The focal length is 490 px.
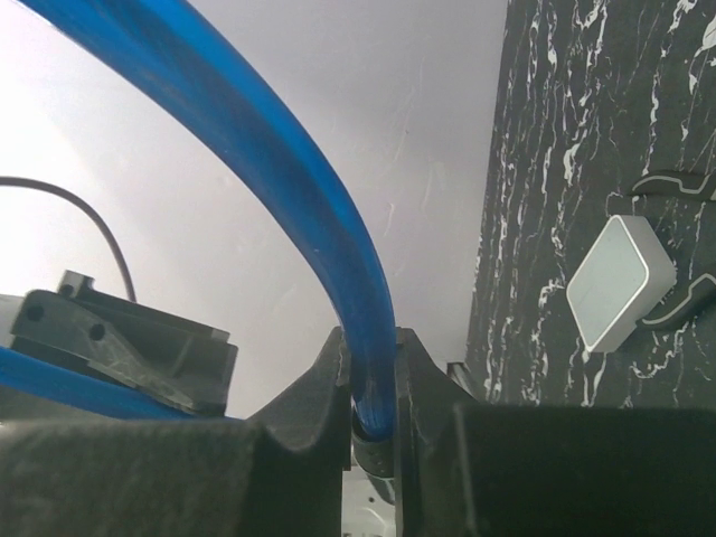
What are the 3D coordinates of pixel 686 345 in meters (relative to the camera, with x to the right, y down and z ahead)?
(0.226, 0.053, 0.319)

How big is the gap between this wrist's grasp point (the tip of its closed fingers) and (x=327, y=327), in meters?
0.719

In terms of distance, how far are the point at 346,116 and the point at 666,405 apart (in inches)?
23.58

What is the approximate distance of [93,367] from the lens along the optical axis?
0.218 m

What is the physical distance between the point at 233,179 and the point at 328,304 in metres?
0.261

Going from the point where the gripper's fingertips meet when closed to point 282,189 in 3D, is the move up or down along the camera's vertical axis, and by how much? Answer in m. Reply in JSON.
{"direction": "up", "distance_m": 0.032}

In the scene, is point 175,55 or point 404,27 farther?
point 404,27

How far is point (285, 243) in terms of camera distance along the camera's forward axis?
818 mm

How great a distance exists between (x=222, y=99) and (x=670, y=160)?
14.57 inches

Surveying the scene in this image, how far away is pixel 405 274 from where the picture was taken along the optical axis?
84.2cm

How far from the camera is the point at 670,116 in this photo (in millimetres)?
343

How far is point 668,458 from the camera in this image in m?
0.031

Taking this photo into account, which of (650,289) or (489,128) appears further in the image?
(489,128)

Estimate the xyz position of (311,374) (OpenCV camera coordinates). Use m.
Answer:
(-0.010, 0.022, 0.103)

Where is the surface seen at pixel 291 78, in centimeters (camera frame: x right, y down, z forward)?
(-10.1, -29.0, 75.0)

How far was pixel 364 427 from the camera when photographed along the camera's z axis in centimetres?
12.0

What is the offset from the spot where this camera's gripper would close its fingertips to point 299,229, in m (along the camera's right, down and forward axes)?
(-0.010, -0.026, -0.062)

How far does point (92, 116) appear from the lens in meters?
0.752

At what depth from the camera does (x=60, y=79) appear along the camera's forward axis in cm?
73.6

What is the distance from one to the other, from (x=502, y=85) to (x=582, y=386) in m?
0.450

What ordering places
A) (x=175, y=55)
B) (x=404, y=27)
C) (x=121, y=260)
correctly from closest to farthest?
(x=175, y=55)
(x=404, y=27)
(x=121, y=260)

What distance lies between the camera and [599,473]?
0.100 ft

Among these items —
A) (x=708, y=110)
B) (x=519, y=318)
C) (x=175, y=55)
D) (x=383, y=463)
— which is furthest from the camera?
(x=519, y=318)

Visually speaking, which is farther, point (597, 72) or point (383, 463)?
point (597, 72)

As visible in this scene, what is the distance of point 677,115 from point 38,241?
2.863ft

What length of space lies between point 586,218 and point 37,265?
0.818 m

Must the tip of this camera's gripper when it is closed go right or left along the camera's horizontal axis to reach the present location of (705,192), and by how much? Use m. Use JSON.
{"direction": "right", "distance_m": 0.220}
